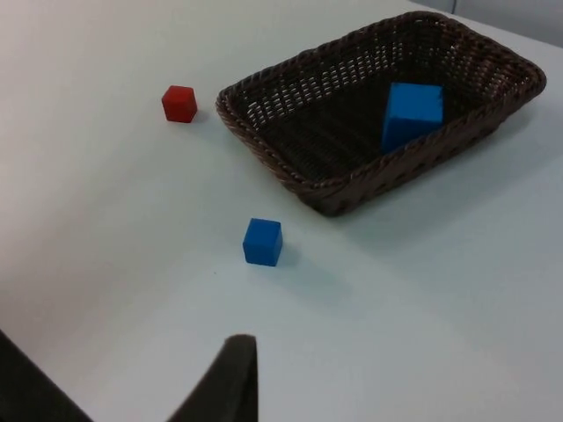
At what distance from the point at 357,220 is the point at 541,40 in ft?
1.375

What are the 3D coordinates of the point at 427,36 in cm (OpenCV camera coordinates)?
(17.0, -22.0, 62.5)

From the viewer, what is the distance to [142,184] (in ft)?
1.838

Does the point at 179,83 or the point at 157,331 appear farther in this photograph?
the point at 179,83

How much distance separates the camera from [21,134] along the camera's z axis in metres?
0.622

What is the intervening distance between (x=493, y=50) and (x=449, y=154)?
0.131 meters

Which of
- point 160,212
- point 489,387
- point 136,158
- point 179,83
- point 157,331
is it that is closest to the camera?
point 489,387

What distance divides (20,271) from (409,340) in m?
0.350

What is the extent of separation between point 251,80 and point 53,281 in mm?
275

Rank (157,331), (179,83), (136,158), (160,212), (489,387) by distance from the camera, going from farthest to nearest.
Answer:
(179,83) > (136,158) > (160,212) > (157,331) > (489,387)

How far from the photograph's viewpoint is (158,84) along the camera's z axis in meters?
0.673

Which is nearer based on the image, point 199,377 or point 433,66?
point 199,377

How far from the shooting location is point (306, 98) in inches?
23.45

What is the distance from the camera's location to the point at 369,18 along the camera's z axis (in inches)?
29.40

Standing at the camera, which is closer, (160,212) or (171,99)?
(160,212)

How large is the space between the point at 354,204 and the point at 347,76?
0.188 m

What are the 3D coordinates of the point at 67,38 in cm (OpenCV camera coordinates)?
(-29.7, -26.3, 75.4)

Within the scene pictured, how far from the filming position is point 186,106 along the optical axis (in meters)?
0.607

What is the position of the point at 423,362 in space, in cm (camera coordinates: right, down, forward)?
(11.0, 10.6, 41.6)

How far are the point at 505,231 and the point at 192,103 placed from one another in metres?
0.360

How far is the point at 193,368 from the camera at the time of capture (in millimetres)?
424

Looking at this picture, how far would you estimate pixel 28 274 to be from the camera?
49.2cm

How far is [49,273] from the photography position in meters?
0.491
